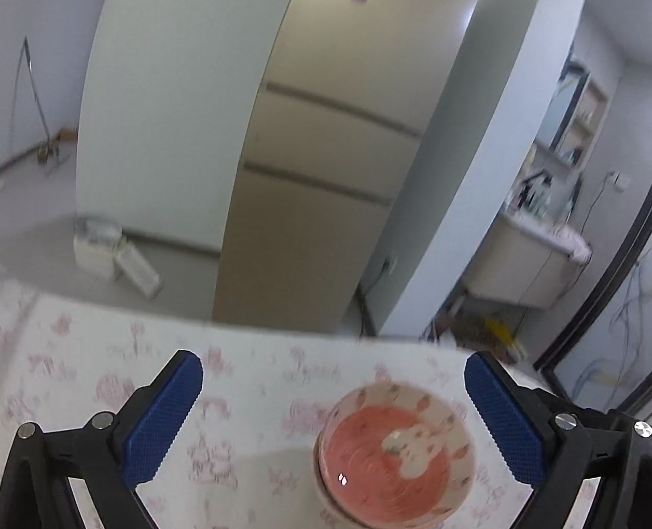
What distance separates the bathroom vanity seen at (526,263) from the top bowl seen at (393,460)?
144.4 centimetres
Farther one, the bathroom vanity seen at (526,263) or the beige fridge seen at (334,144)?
the bathroom vanity
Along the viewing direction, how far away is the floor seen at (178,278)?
140.6 centimetres
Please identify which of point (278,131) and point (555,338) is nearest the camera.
point (278,131)
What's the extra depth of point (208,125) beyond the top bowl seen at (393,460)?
101.5 centimetres
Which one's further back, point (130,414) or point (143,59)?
point (143,59)
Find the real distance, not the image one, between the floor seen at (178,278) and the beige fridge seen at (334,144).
98.7 centimetres
